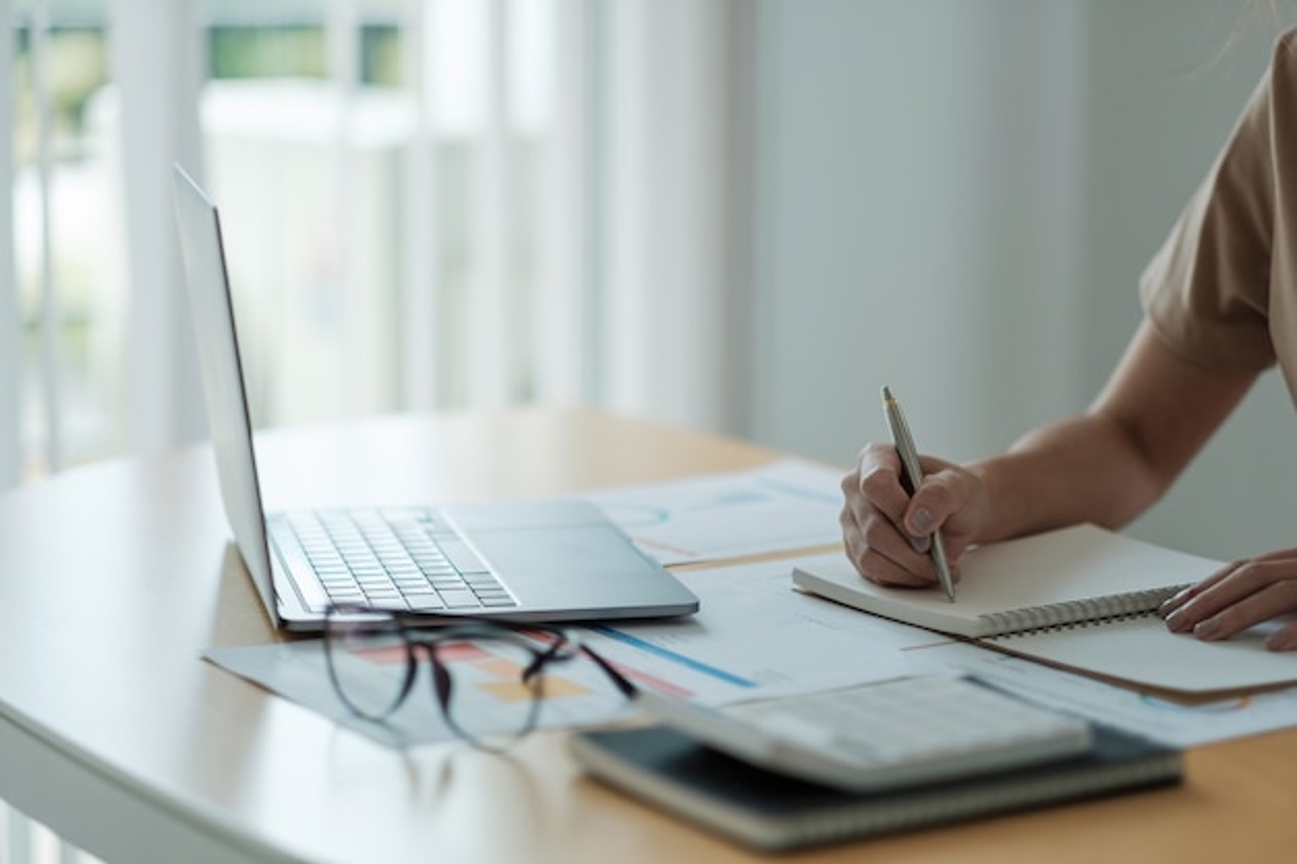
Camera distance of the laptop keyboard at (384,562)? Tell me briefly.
The depth is 1.36 metres.
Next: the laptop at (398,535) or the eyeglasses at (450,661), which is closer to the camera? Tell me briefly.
The eyeglasses, by the look of it.
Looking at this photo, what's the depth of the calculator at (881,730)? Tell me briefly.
About 1.06 metres.
